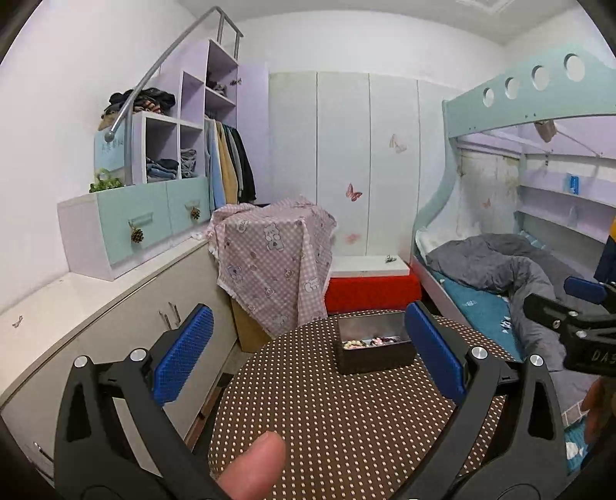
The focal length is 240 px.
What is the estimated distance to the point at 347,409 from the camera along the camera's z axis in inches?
11.60

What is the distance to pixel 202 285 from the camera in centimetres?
97.9

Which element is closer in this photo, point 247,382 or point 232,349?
point 247,382

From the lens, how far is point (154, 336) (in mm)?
624

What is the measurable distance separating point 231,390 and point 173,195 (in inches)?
33.78

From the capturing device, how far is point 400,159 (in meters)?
1.630

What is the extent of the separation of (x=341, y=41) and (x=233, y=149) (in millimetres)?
1242

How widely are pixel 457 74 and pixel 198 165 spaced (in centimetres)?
213.1

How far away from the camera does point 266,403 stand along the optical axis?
1.011 ft

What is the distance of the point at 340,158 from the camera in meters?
1.670

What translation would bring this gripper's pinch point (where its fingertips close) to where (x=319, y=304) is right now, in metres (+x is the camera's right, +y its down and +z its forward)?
(0.050, 0.277, 0.953)

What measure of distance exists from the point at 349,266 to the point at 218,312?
0.933 m

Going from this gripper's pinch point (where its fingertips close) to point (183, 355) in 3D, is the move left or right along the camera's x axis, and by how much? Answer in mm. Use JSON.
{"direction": "left", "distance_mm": 50}

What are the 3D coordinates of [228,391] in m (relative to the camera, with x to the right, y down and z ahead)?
(-0.137, 0.261, 0.325)

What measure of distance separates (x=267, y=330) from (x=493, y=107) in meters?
1.762

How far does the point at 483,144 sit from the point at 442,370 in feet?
6.988

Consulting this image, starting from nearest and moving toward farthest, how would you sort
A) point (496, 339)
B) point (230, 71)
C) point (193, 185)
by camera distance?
point (496, 339) → point (193, 185) → point (230, 71)

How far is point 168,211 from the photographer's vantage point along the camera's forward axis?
34.41 inches

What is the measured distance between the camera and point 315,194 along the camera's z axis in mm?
1758

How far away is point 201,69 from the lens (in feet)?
3.321

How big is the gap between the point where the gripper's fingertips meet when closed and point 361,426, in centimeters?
28.1

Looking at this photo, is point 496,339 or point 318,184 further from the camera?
point 318,184

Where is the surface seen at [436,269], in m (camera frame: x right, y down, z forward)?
(0.829, 0.201, 1.381)

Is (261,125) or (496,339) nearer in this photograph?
(496,339)

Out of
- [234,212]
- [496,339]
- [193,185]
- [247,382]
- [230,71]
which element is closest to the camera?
[247,382]

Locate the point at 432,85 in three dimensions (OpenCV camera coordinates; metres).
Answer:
(0.990, -1.222, 1.422)

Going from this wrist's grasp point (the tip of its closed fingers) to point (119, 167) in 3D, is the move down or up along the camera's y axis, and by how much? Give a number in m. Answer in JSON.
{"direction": "up", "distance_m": 0.311}
